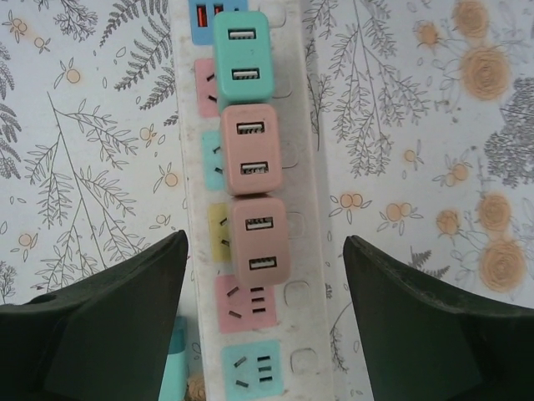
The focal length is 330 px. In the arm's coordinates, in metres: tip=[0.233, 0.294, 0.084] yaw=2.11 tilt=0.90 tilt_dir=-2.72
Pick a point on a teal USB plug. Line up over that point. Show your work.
Teal USB plug: at (242, 39)
Going straight down, the gripper lands at: (264, 241)
Offset right in the picture ≈ -0.010 m
Offset up in the picture ≈ 0.090 m
Picture right, in the arm's axes = (cos(yaw), sin(yaw)) = (cos(2.11), sin(2.11)) = (-0.513, 0.858)
Picture up, in the arm's axes = (-sin(yaw), cos(yaw)) = (-0.858, -0.513)
Move = offset right · picture right + offset up · picture up = -0.010 · (-0.513, 0.858) + 0.090 · (-0.858, -0.513) = (-0.072, -0.055) m
New position = tip + move = (0.233, 0.294) + (-0.072, -0.055) = (0.161, 0.239) m
Length of the move = √((-0.072)² + (-0.055)²) = 0.091 m
Lined up to begin with (within 0.02 m)? 0.091 ≥ 0.02, so no
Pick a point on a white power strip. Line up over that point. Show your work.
White power strip: at (301, 329)
Going straight down, the gripper lands at: (264, 241)
Offset right in the picture ≈ 0.029 m
Offset up in the picture ≈ -0.058 m
Picture right, in the arm's axes = (cos(yaw), sin(yaw)) = (cos(2.11), sin(2.11)) = (-0.513, 0.858)
Picture up, in the arm's axes = (-sin(yaw), cos(yaw)) = (-0.858, -0.513)
Move = offset right · picture right + offset up · picture up = 0.029 · (-0.513, 0.858) + (-0.058) · (-0.858, -0.513) = (0.035, 0.055) m
New position = tip + move = (0.233, 0.294) + (0.035, 0.055) = (0.268, 0.349) m
Length of the move = √(0.035² + 0.055²) = 0.065 m
Lined up to begin with (within 0.02 m)? 0.065 ≥ 0.02, so no
